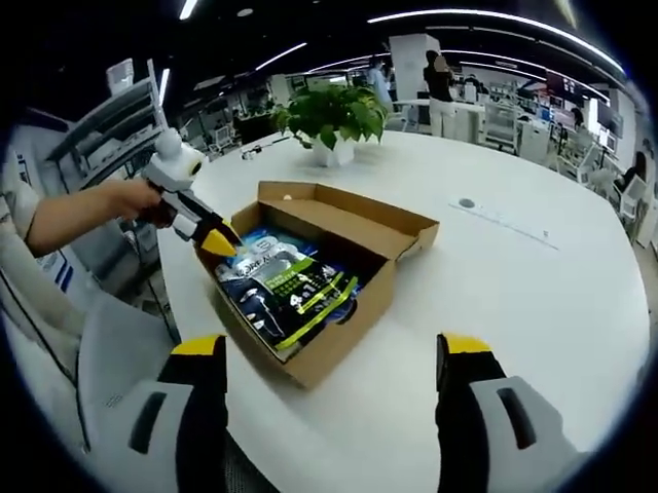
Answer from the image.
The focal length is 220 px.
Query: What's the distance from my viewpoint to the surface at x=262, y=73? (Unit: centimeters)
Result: Around 474.6 cm
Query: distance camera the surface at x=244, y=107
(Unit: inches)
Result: Around 201.9 in
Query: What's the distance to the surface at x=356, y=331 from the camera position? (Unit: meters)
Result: Around 0.220 m
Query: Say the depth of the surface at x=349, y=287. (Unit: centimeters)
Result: Around 24.2 cm
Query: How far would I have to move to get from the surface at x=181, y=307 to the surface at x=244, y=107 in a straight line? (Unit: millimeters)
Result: Around 6719 mm
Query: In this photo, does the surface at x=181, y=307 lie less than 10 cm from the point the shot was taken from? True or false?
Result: False
